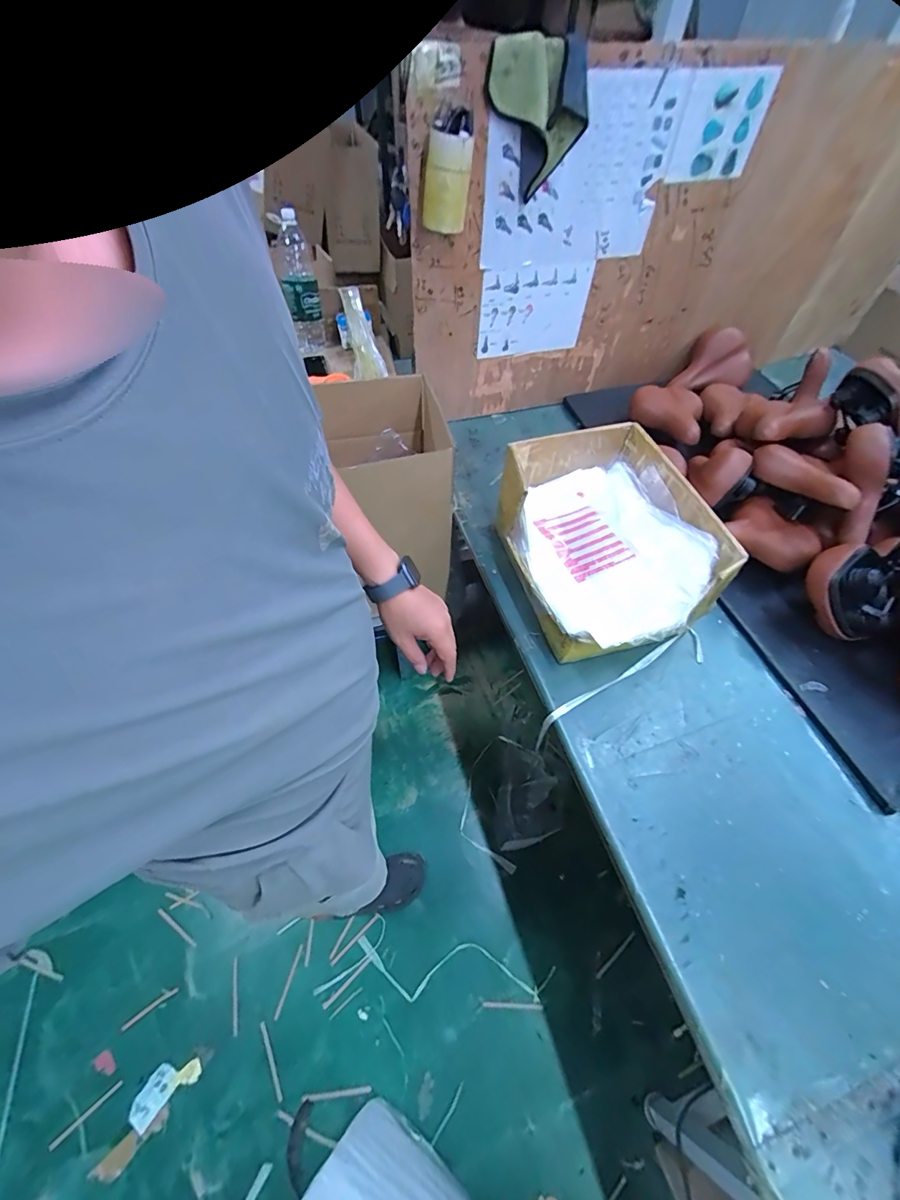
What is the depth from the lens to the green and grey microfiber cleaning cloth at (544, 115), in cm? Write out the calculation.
Opposite edges: (519, 32), (525, 204)
Real span across the line of sight: about 31.7 cm
Span in the image = sqrt((525 - 519)^2 + (204 - 32)^2) = 172 px
Focal length: about 450 px
Depth = focal length * real span / span in the image = 450 * 31.7 / 172 = 82.9 cm
